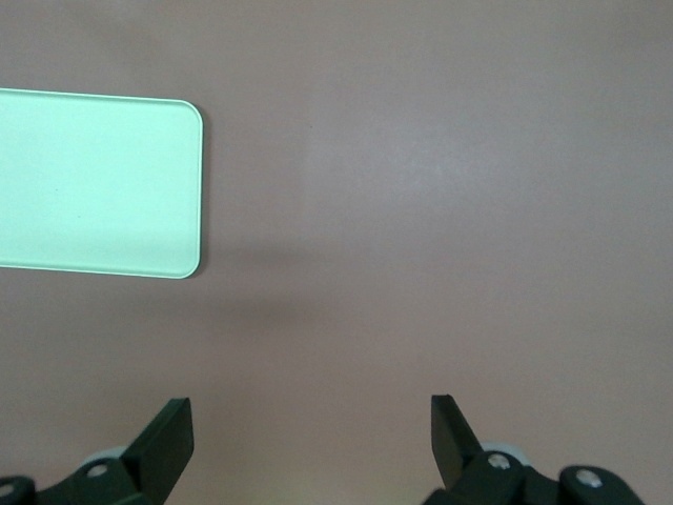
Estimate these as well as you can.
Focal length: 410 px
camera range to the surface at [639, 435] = 66 cm
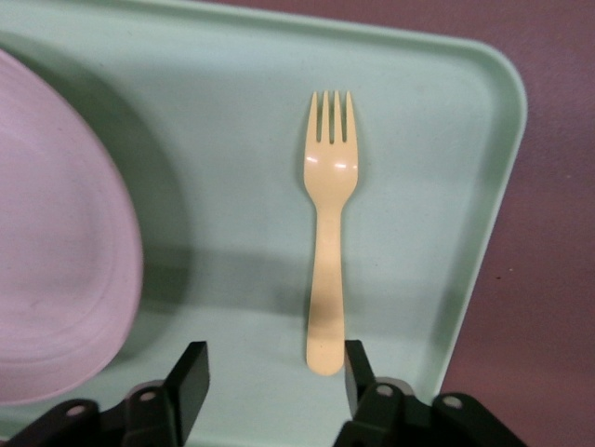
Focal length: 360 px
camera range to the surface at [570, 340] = 21 cm
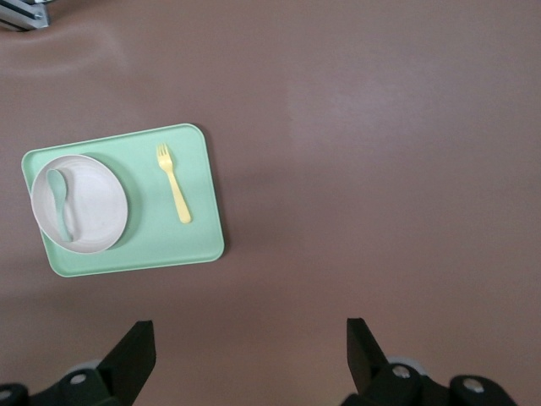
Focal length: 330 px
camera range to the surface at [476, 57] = 52 cm
